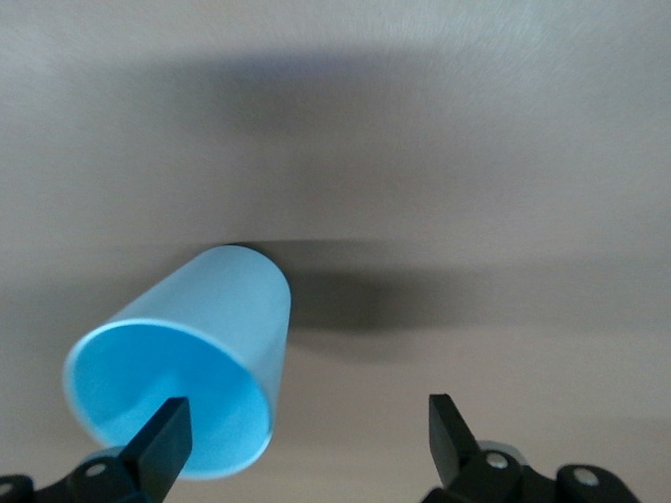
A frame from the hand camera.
Which is the more distant of pixel (589, 452) and pixel (468, 83)? Reply in plain English.
Comparing how far pixel (589, 452) and pixel (468, 83) are from the camera, the farther is pixel (589, 452).
What distance is pixel (306, 183) from the camera at? A rough figure will do. Reply in plain English.
Judging by eye, pixel (306, 183) is 18 cm from the camera.
How far do you reckon pixel (189, 33) is from pixel (588, 36)? A rough figure will do. Reply in plain English.
Measured point to point, pixel (189, 33) and pixel (588, 36) are 15 cm apart.
Let me check the distance from pixel (611, 81) to pixel (589, 452). A rough figure will do. Reply in plain English.
Measured point to point, pixel (611, 81) and pixel (589, 452) are 21 cm apart.
How far into the scene is pixel (588, 36), counting from the camera? A rough figure will do. Reply in plain English.
Measured from the camera, pixel (588, 36) is 14 cm away.
